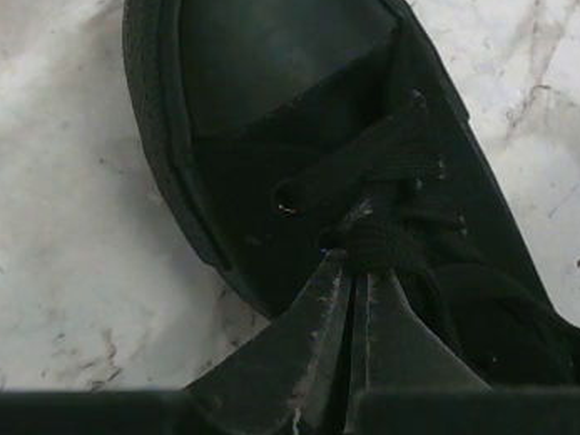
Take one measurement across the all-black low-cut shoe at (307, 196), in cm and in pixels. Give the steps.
True size ~ 8.4 cm
Edges: (201, 258), (464, 107)
Size in the image = sqrt((464 - 201)**2 + (258 - 107)**2) = 303 px
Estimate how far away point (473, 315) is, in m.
0.175
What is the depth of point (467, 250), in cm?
18.7
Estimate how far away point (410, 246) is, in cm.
17.5
